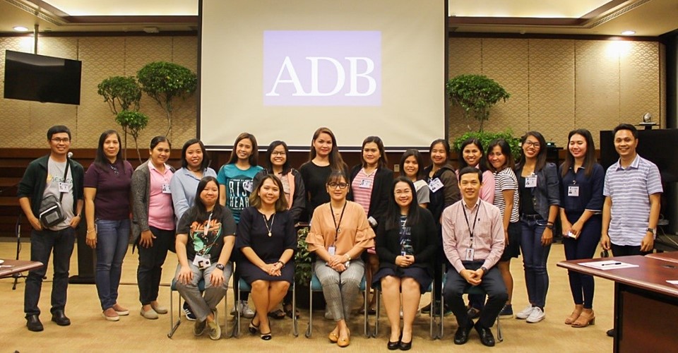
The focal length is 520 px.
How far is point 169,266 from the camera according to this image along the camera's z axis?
6.34 metres

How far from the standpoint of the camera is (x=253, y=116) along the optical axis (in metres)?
6.44

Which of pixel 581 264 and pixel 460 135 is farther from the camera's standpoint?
pixel 460 135

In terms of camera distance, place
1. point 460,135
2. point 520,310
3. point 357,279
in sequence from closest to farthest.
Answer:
point 357,279
point 520,310
point 460,135

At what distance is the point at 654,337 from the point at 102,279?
3.70m

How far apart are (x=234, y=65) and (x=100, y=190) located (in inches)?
116

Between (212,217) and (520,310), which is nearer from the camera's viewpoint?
(212,217)

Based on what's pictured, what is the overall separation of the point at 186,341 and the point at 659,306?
2.89 meters

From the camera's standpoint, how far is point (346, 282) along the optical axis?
357 centimetres

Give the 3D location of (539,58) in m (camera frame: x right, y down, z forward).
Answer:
(3.29, -1.93, 8.48)

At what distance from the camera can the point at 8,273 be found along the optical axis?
252 cm

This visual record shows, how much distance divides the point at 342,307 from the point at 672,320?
1.95 meters

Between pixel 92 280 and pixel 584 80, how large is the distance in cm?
777

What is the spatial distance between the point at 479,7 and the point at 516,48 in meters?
1.08

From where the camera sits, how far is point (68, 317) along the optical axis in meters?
4.12

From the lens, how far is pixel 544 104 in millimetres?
8500

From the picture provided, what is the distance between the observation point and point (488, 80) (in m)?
7.61

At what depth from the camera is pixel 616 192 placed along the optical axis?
362 centimetres

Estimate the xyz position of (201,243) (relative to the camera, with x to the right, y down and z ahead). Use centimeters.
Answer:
(-97, 48, 366)

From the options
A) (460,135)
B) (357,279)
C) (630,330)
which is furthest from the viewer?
(460,135)

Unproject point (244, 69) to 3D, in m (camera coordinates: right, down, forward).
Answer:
(-1.18, -1.33, 6.43)

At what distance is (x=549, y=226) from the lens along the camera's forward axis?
12.9ft

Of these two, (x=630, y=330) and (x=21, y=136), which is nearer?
(x=630, y=330)
